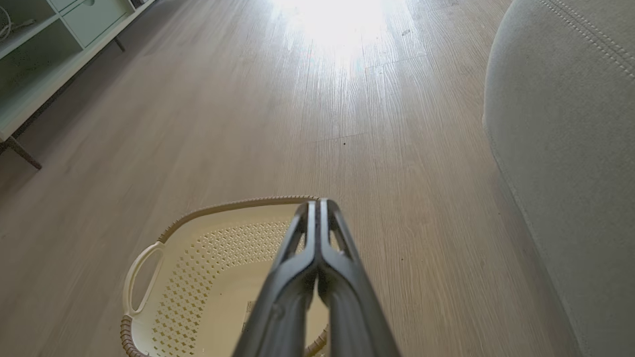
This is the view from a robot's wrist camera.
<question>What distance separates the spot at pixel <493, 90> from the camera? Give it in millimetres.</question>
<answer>464 millimeters</answer>
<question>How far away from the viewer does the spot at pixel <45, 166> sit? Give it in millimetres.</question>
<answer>1149 millimeters</answer>
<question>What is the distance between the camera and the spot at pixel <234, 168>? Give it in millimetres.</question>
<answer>843 millimeters</answer>
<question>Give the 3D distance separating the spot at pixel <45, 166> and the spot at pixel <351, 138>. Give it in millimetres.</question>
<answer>1106 millimeters</answer>
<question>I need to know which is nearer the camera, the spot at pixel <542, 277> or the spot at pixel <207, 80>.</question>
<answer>the spot at pixel <542, 277></answer>
